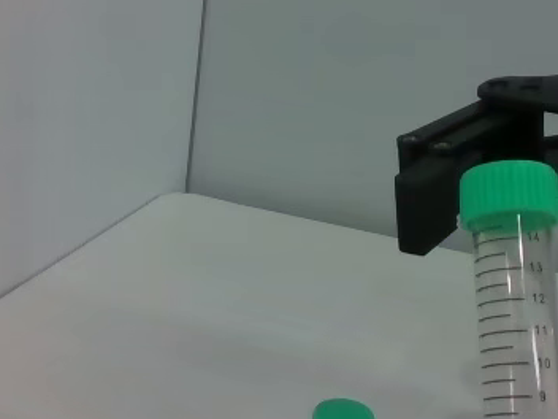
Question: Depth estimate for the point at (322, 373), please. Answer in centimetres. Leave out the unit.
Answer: 58.8

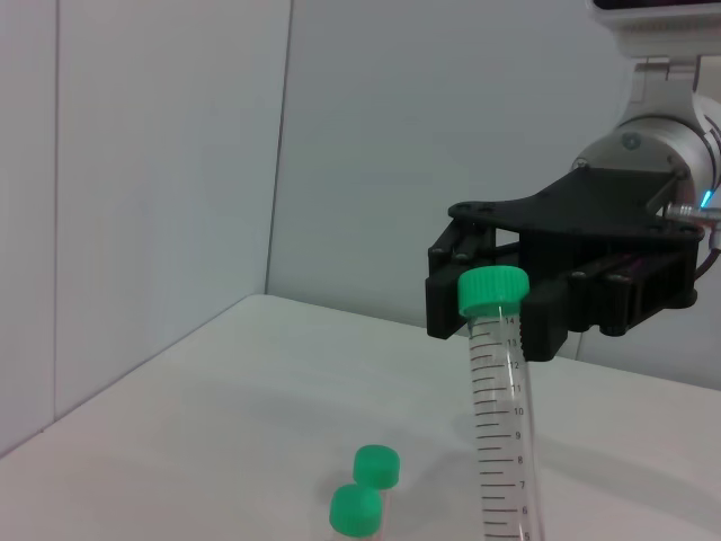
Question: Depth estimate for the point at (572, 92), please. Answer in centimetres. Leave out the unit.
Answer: 71.9

